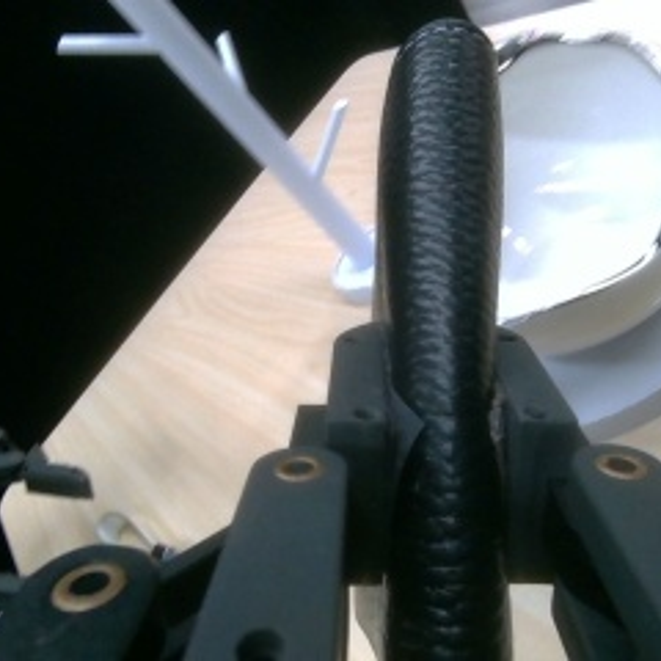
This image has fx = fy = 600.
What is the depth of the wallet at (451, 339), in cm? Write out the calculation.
Real size ≈ 1.5 cm
Edges: (390, 341), (495, 339)
Apparent size = √((495 − 390)² + (341 − 339)²) = 105 px
Distance from the camera = focal length × real size / apparent size = 600 × 1.5 / 105 = 8.6 cm
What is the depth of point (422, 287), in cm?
8.9
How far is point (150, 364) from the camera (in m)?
0.51
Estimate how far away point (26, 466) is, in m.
0.35
